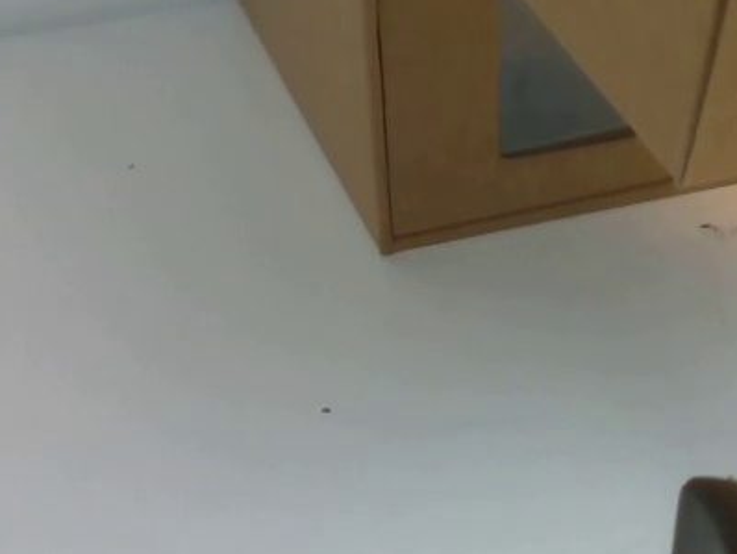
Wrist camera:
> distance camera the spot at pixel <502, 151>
The depth is 433 millimetres.
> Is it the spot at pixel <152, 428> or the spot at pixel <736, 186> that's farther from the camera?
The spot at pixel <736, 186> is further.
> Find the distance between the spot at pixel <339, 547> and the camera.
Close to 323 millimetres.
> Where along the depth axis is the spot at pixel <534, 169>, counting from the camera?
The spot at pixel <534, 169> sits about 441 millimetres away.
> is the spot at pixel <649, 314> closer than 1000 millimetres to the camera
yes
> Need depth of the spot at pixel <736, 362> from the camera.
380 millimetres.
